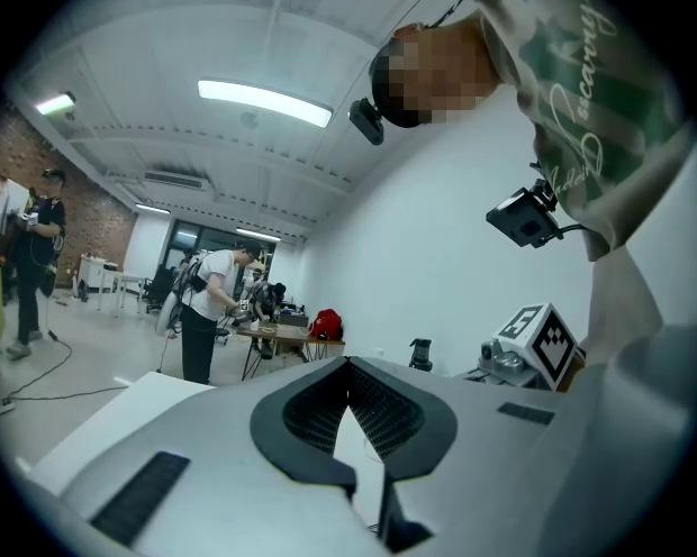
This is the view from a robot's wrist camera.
Input: Assess if the point at (x=338, y=181) is at a larger distance from the camera than the point at (x=468, y=267).
A: Yes
B: No
Output: A
Input: Along the viewing direction, how far away is the point at (x=326, y=247)?
A: 3.03 metres
B: 5.55 metres
C: 18.55 metres
D: 10.14 metres
Output: A
Input: The point at (x=345, y=170): less than 5 metres from camera?
A: No
B: Yes
Output: B
Input: Depth reading at the point at (x=242, y=313)?
A: 2.66 metres
B: 0.63 metres
C: 1.30 metres
Output: C
Input: How far away from the viewer does the point at (x=327, y=199) sit?
A: 1.58 metres
B: 3.09 metres
Output: B
Input: Say how far the point at (x=326, y=247) is from the point at (x=327, y=199).
A: 0.24 metres
B: 1.93 metres
C: 0.49 metres
D: 0.97 metres
Output: D
Input: i need the depth for the point at (x=488, y=321)
A: 0.27 metres
B: 0.41 metres
C: 0.64 metres
Output: C
Input: Measure the point at (x=242, y=313) to the point at (x=468, y=267), straight line.
A: 2.57 metres
B: 4.01 metres
C: 6.27 metres
D: 1.64 metres
Output: D
